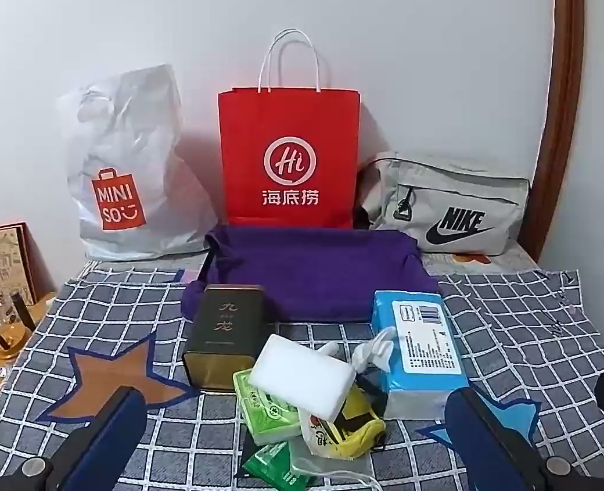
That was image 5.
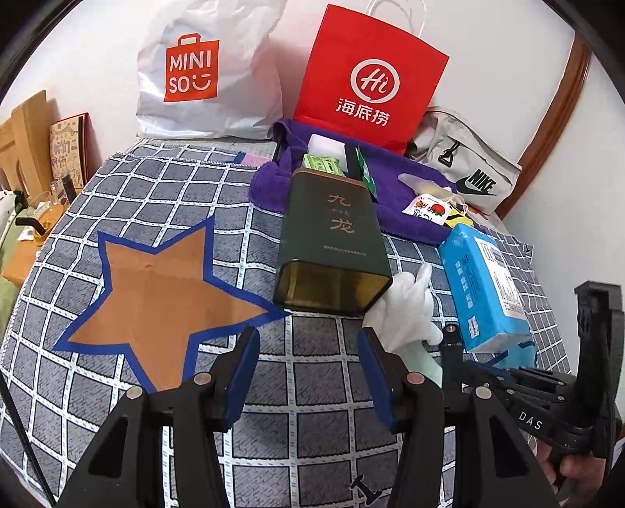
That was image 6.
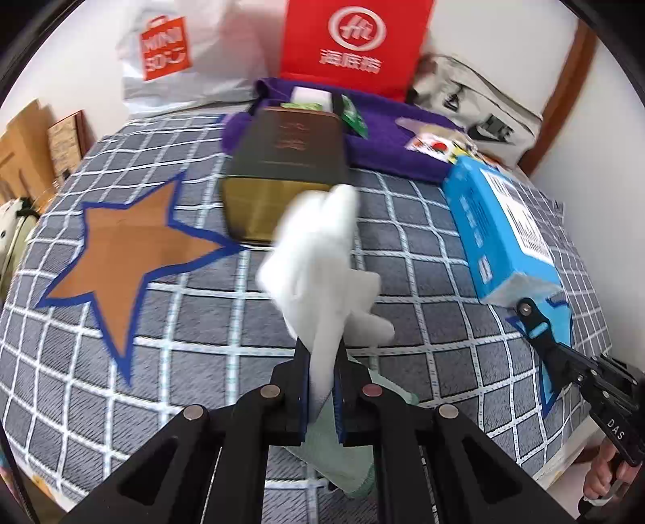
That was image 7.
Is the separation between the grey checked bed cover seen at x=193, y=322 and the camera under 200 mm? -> yes
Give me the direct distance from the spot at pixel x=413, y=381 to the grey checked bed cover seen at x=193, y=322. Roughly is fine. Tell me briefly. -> 145 mm or so.
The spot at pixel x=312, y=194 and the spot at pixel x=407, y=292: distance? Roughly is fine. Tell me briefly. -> roughly 100 mm
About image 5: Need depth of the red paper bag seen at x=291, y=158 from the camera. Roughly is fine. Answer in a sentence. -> It's about 578 mm away.
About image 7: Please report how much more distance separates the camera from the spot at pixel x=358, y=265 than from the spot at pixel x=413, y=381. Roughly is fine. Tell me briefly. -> by 39 mm
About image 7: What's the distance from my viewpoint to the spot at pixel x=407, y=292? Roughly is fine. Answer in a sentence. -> The depth is 178 mm.
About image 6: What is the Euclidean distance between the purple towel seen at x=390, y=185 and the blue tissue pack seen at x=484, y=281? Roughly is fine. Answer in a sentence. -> It's about 229 mm.
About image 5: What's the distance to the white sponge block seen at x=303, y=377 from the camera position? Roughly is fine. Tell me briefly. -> Around 276 mm.
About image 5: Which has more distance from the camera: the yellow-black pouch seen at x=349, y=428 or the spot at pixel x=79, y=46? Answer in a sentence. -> The spot at pixel x=79, y=46 is farther.
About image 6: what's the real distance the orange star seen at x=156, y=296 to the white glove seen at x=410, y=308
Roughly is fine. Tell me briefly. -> Around 210 mm, point to point.
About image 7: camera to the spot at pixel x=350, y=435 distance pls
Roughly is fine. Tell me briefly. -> Maybe 65 mm.
